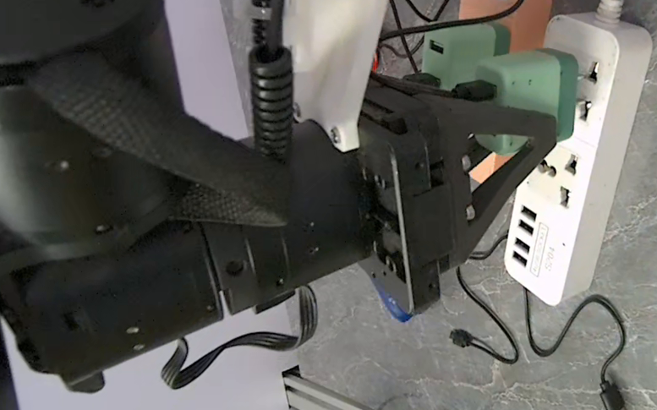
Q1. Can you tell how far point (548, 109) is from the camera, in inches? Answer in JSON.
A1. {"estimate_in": 9.7}

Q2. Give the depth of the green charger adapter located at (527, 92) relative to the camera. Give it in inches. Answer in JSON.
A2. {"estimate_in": 9.9}

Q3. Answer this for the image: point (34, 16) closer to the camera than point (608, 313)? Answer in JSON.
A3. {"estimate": true}

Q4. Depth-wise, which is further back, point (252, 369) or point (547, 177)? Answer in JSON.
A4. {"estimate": "point (252, 369)"}

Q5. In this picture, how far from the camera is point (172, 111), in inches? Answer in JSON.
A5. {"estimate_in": 5.4}

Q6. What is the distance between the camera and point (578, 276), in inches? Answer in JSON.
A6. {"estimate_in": 12.7}

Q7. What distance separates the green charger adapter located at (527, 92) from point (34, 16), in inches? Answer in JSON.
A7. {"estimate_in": 7.6}

